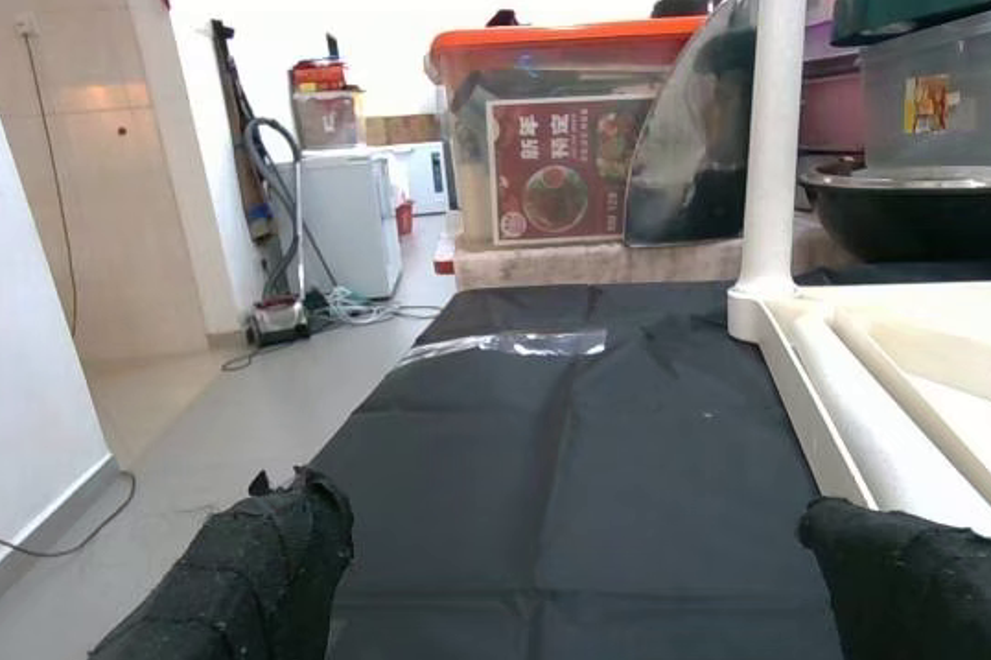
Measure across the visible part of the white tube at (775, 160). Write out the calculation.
Actual size ≈ 3.5 cm
Edges: (749, 158), (796, 163)
Apparent size = √((796 - 749)² + (163 - 158)²) = 47 px
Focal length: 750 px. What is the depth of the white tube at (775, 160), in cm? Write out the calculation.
Depth = focal length × actual size / apparent size = 750 × 3.5 / 47 = 55.9 cm
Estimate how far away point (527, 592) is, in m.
0.292
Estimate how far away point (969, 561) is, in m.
0.074
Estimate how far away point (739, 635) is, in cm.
25.9
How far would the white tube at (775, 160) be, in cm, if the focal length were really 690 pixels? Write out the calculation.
Depth = focal length × actual size / apparent size = 690 × 3.5 / 47 = 51.4 cm
